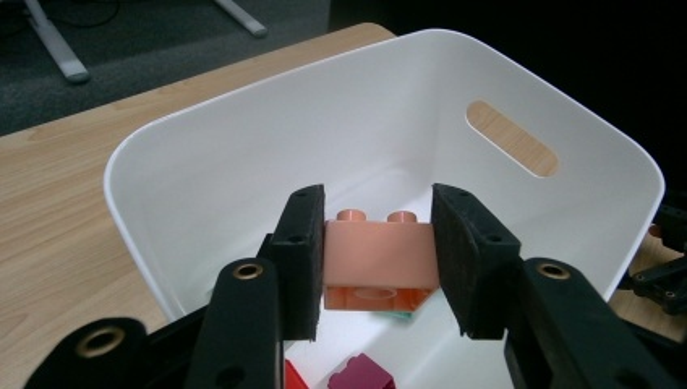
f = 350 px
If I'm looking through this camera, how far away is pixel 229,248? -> 10.0 in
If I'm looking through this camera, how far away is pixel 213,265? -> 9.7 in
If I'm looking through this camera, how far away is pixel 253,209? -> 9.8 in
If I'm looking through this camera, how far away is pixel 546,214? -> 10.7 in
